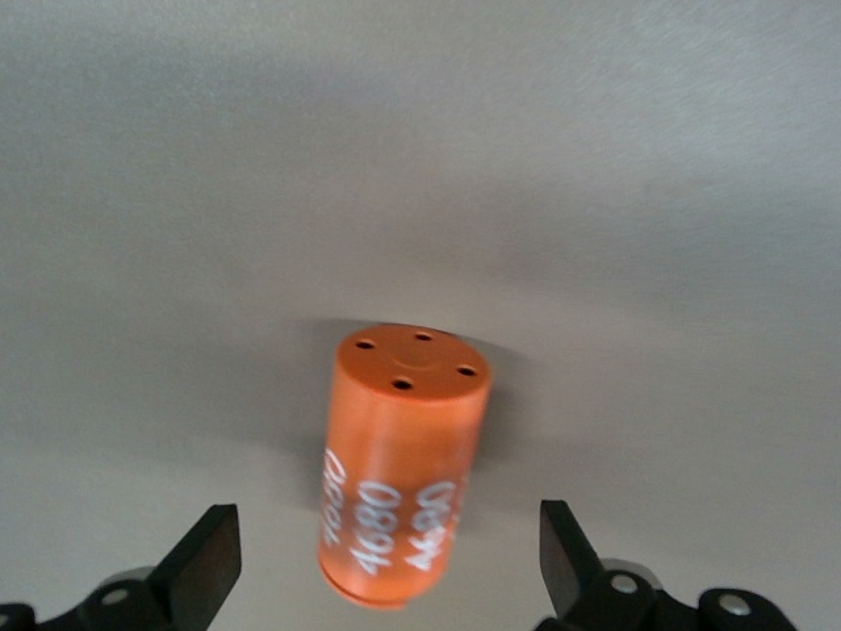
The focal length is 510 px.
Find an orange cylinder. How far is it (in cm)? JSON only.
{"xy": [410, 384], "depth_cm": 13.8}
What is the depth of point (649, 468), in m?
0.187
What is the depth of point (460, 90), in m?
0.135
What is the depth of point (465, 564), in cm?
20.9
